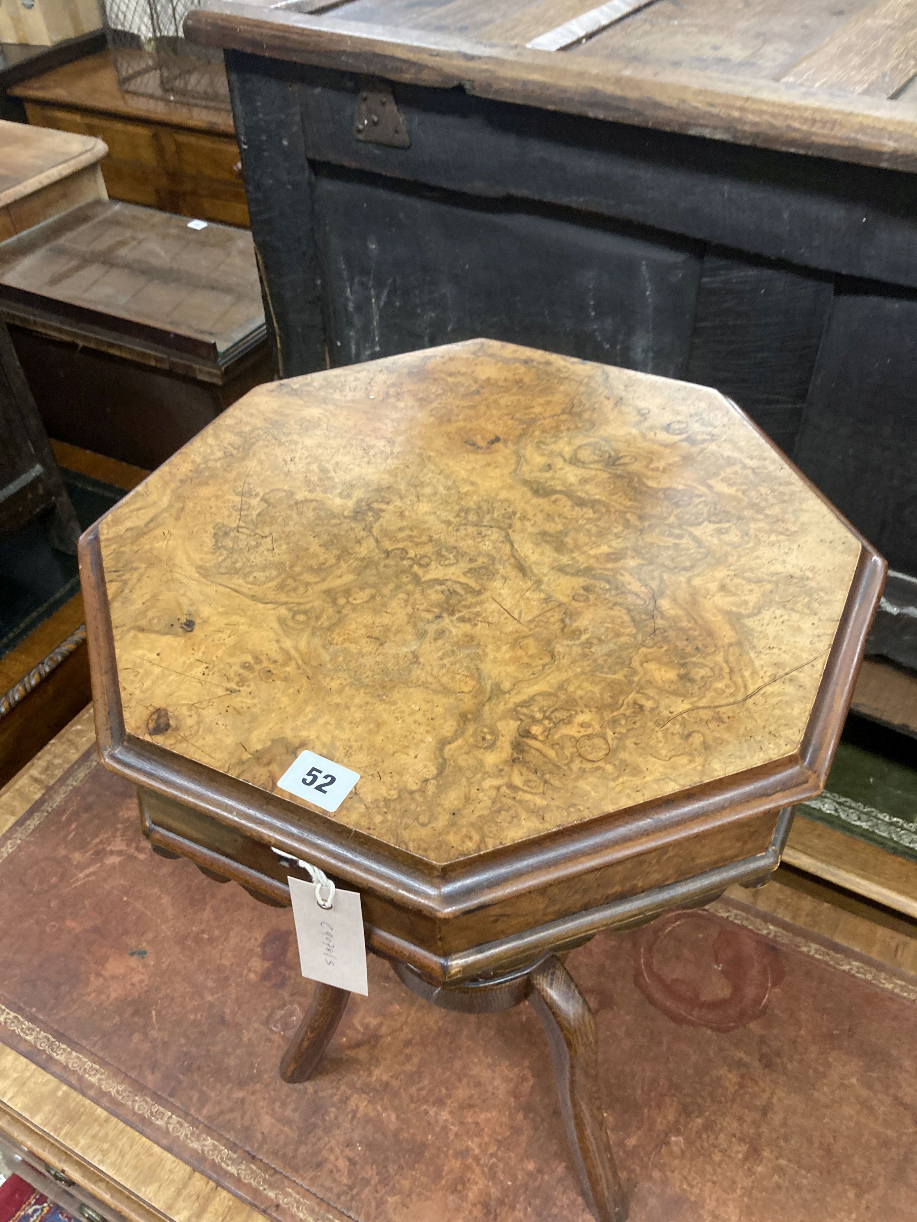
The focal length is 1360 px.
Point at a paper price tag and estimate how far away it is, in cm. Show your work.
Position in the image: (330, 938)
Edges: (305, 879), (352, 991)
Size in pixels = √((352 - 305)² + (991 - 879)²) = 121 px
True size ≈ 6.5 cm
Distance = focal length × true size / size in pixels = 1360 × 6.5 / 121 = 73.1 cm
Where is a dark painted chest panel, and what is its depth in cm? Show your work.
Position in the image: (498, 279)
Edges: (322, 253), (692, 308)
Size in pixels = √((692 - 322)² + (308 - 253)²) = 374 px
True size ≈ 29.6 cm
Distance = focal length × true size / size in pixels = 1360 × 29.6 / 374 = 107.6 cm
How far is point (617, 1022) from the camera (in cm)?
101.4
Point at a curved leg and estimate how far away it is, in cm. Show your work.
Position in the image: (314, 1033)
Edges: (289, 1081), (338, 989)
Size in pixels = √((338 - 289)² + (1081 - 989)²) = 104 px
True size ≈ 7.2 cm
Distance = focal length × true size / size in pixels = 1360 × 7.2 / 104 = 94.2 cm
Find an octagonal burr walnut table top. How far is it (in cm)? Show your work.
Position in the image: (475, 616)
Edges: (90, 616), (872, 610)
Size in pixels = √((872 - 90)² + (616 - 610)²) = 782 px
True size ≈ 44.3 cm
Distance = focal length × true size / size in pixels = 1360 × 44.3 / 782 = 77.0 cm
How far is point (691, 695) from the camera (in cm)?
72.7
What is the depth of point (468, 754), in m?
0.709
